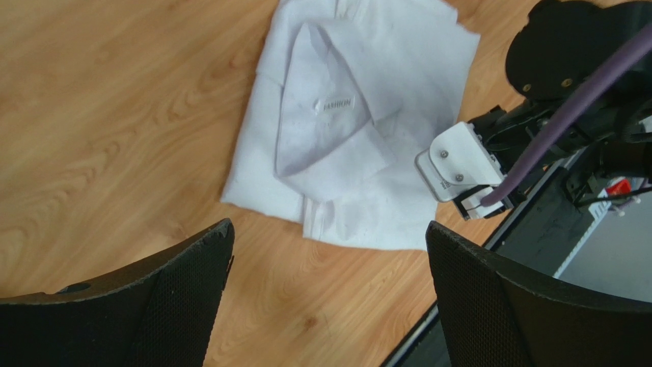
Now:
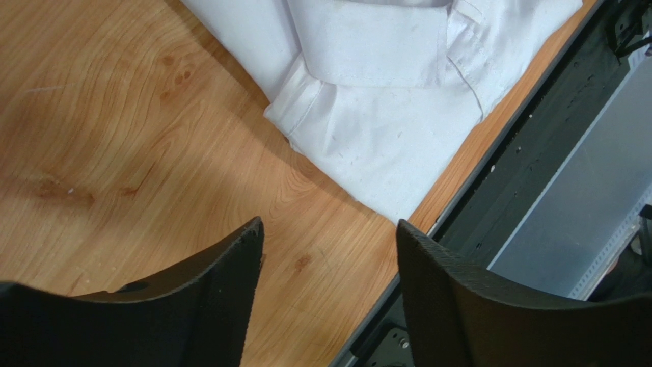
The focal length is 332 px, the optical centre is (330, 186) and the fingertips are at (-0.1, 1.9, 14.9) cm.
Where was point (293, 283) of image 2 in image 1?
[301, 339]
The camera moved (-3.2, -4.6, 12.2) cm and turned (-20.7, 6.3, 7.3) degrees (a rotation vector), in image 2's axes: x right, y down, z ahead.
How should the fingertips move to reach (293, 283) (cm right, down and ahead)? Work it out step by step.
In image 1: (301, 339)
Lens distortion: small
With the camera's turn undone = (301, 339) rotated by (20.7, -6.3, -7.3) degrees = (279, 215)
Parallax in y = 215 - 283 = -68 px
Pixels from centre = 215 - 186 = 29 px
Depth = (focal length · move down - pixels from centre · move ahead) / parallax = (332 · (-4.6) - 29 · 12.2) / (-68) = (-1527.2 - 353.8) / (-68) = -1881 / (-68) = 27.7 cm
Right of the camera = (x - centre x) · depth / focal length = (293 - 330) · 27.7 / 332 = -3.1 cm
Down from the camera = (y - centre y) · depth / focal length = (283 - 186) · 27.7 / 332 = 8.1 cm
From the fingertips = (right, down, depth) - fingertips = (-3.1, 8.1, 27.7) - (-0.1, 1.9, 14.9) = (-3.0, 6.2, 12.8) cm
Is that point where the fingertips would close? no
